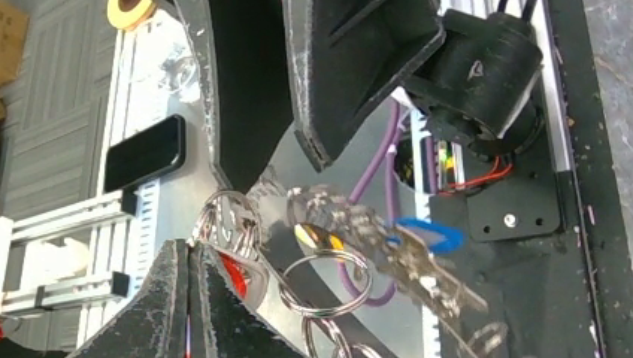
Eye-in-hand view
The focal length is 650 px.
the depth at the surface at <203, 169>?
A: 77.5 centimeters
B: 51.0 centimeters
A
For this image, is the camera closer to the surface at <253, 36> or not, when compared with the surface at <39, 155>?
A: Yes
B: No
A
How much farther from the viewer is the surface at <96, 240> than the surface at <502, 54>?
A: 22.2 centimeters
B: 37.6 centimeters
B
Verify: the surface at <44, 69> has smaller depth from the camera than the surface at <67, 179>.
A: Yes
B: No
B
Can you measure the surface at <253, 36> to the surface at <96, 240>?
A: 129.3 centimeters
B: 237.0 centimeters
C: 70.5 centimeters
C
